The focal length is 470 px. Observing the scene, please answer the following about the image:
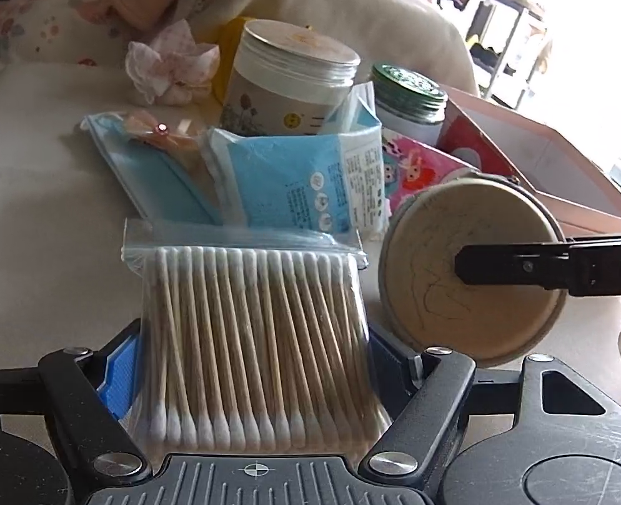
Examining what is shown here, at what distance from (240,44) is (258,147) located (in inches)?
3.54

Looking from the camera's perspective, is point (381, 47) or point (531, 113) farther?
point (531, 113)

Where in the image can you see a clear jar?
[290,77]

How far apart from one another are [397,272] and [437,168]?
150 mm

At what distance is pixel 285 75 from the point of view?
24.4 cm

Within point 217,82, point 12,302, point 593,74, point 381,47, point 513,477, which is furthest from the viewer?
point 593,74

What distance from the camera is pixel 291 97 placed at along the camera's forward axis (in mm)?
251

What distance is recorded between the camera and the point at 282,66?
24.2 centimetres

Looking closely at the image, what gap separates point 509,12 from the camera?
2158mm

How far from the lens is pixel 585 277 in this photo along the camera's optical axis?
0.502ft

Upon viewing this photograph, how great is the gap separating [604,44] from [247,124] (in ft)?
8.20

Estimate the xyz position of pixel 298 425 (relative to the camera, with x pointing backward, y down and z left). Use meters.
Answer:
(-0.111, 0.043, 0.002)

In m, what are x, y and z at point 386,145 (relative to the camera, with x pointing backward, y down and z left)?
(-0.318, -0.073, -0.054)

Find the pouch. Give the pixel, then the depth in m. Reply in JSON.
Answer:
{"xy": [440, 315], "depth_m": 0.194}

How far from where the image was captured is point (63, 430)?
0.07 metres

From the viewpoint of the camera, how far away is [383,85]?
33.0 centimetres

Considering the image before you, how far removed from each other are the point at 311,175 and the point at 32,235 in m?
0.14

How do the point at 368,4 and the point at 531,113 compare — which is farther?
the point at 531,113

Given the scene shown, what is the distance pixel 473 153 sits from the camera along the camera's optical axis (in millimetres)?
353
